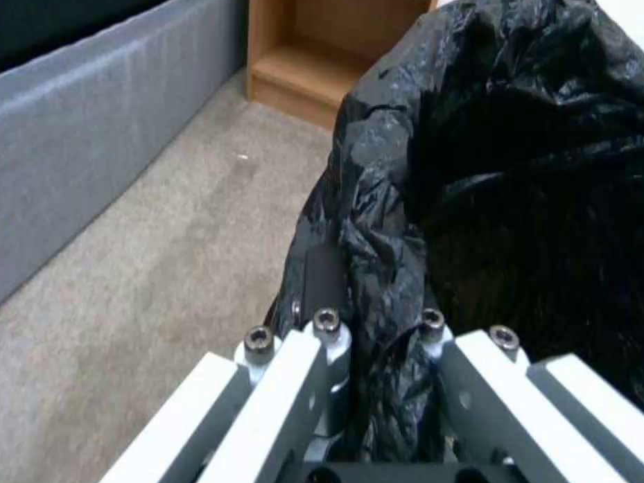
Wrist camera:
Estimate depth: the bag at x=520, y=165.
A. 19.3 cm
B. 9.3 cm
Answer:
A
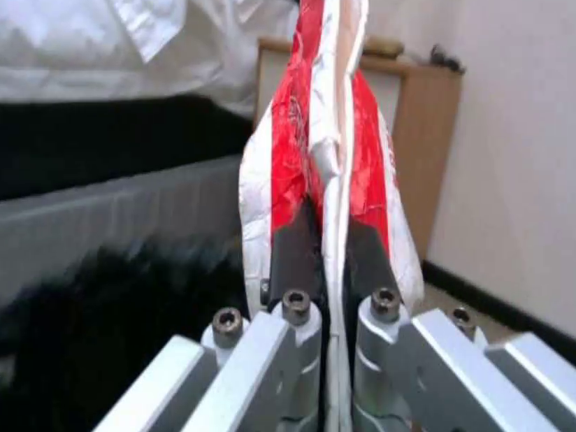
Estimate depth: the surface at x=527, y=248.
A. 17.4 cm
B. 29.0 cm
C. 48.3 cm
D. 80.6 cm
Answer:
D
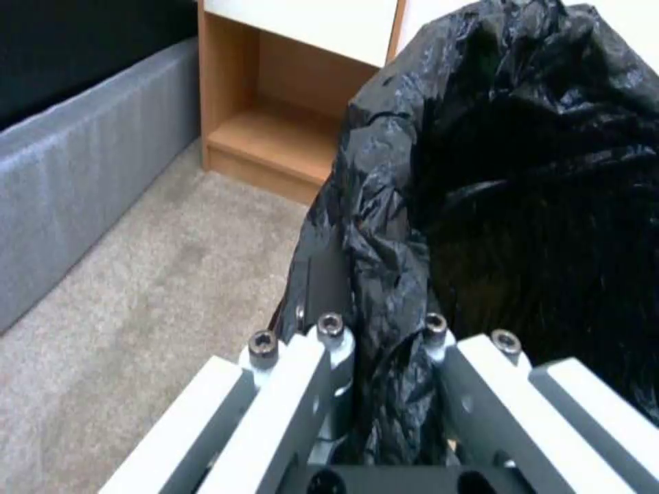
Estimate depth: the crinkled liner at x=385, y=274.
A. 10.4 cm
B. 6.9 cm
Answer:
A
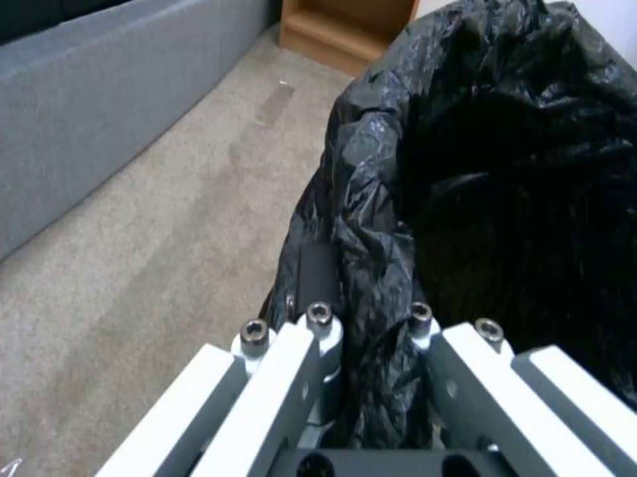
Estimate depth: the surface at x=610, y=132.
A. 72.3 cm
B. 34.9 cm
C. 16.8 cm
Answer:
C
